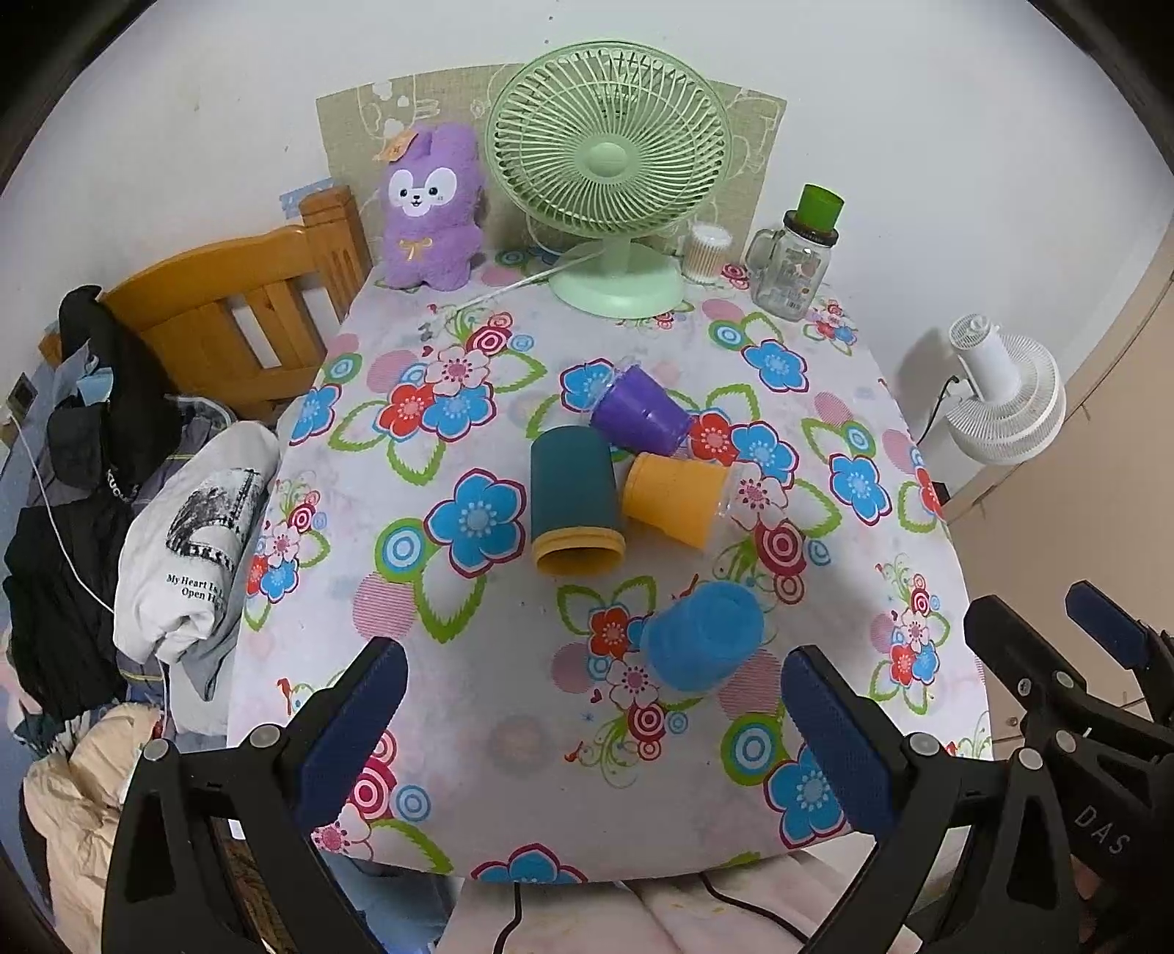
Question: What's the actual width across the orange cup seen at column 671, row 497 in cm?
Answer: about 7.2cm

Question: For my depth test, please say which of the cotton swab jar seen at column 707, row 253 and the dark teal cup seen at column 574, row 497 is the farther object.
Answer: the cotton swab jar

Question: What's the camera's distance to the flowered tablecloth seen at column 514, row 734 in cm?
Answer: about 28.8cm

Question: I'd like the distance from the camera to the purple plush toy seen at column 429, row 208. Give it in cm.
Answer: about 42.1cm

Question: closer to camera: the purple cup seen at column 639, row 409 or the blue cup seen at column 701, row 637?
Answer: the blue cup

